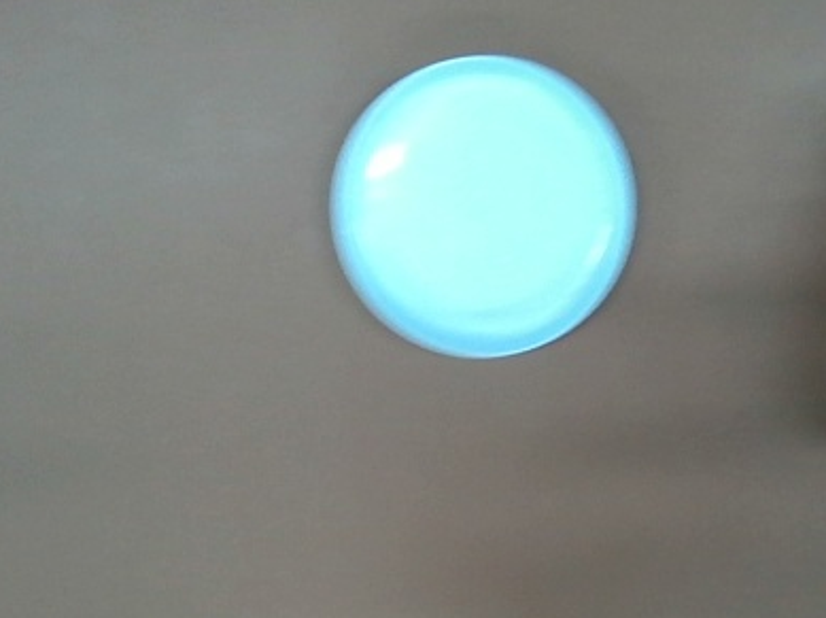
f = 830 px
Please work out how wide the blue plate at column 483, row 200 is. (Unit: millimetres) 193 mm
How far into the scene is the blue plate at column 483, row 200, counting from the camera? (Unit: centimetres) 52.7 cm
